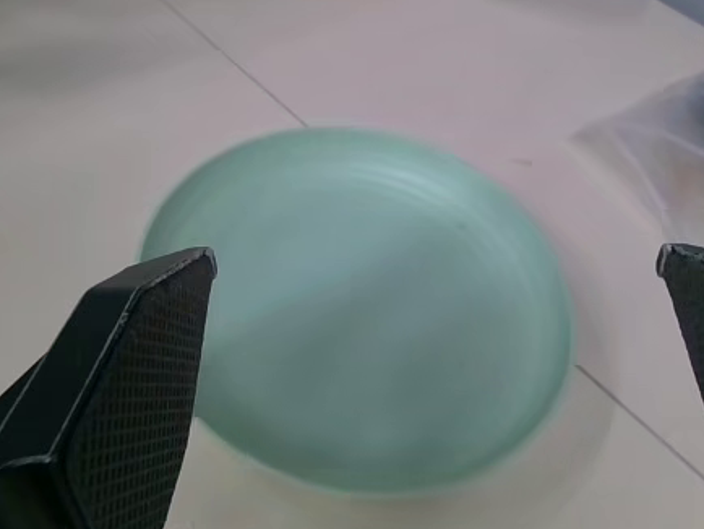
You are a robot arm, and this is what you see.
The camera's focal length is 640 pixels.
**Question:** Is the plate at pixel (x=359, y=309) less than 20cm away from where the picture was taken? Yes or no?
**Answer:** No.

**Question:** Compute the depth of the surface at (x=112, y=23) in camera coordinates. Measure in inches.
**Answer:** Close to 15.8in.

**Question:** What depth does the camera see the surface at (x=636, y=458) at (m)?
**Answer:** Depth: 0.274m.

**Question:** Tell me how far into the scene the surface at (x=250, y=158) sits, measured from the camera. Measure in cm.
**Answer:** That's 32.3cm.

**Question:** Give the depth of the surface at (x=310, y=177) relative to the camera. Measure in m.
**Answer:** That's 0.334m.

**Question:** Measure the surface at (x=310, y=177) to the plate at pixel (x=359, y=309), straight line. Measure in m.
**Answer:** My estimate is 0.080m.

